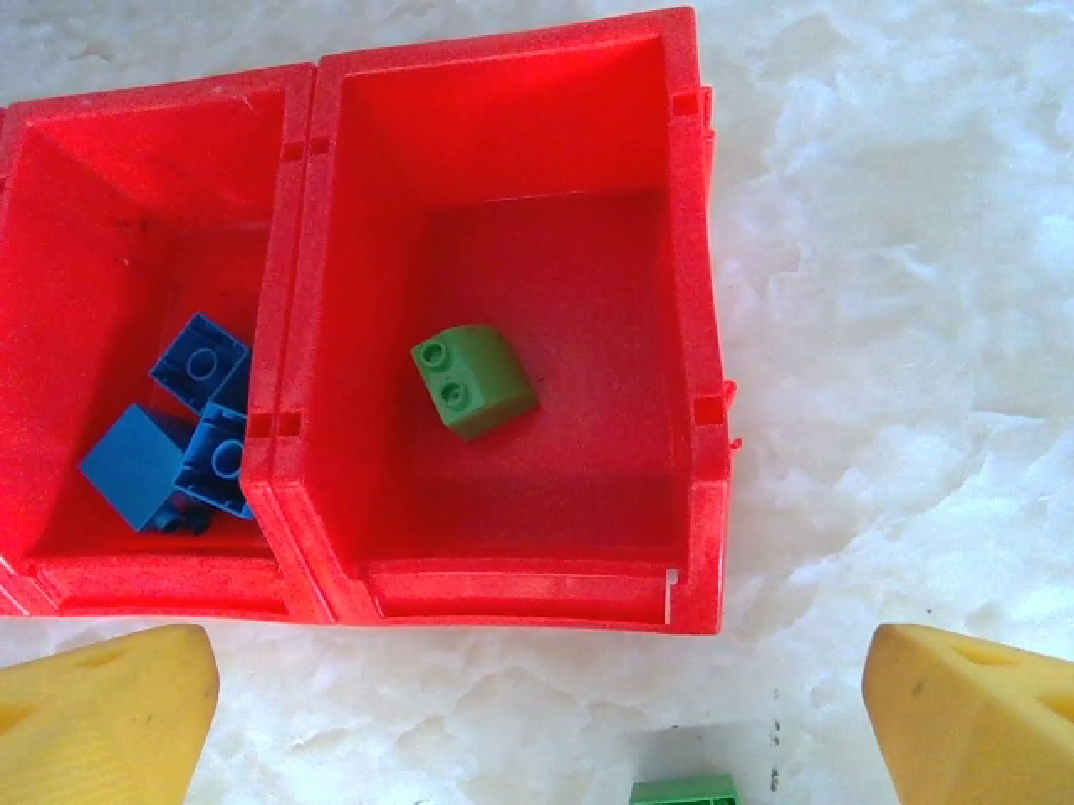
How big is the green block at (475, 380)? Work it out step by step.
True size ≈ 3.9 cm
Edge pixels: (448, 328), (498, 425)
Size in pixels = √((498 - 448)² + (425 - 328)²) = 109 px
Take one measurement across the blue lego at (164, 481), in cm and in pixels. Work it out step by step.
True size ≈ 5.1 cm
Edge pixels: (113, 424), (206, 527)
Size in pixels = √((206 - 113)² + (527 - 424)²) = 139 px
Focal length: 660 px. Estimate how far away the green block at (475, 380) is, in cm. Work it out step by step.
Depth = focal length · true size / size in pixels = 660 · 3.9 / 109 = 23.6 cm
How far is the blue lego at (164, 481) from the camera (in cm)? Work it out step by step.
Depth = focal length · true size / size in pixels = 660 · 5.1 / 139 = 24.2 cm
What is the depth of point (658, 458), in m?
0.236
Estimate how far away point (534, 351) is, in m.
0.255
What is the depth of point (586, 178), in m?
0.261
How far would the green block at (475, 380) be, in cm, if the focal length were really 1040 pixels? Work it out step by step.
Depth = focal length · true size / size in pixels = 1040 · 3.9 / 109 = 37.2 cm
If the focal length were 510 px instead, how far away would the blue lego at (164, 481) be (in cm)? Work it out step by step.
Depth = focal length · true size / size in pixels = 510 · 5.1 / 139 = 18.7 cm
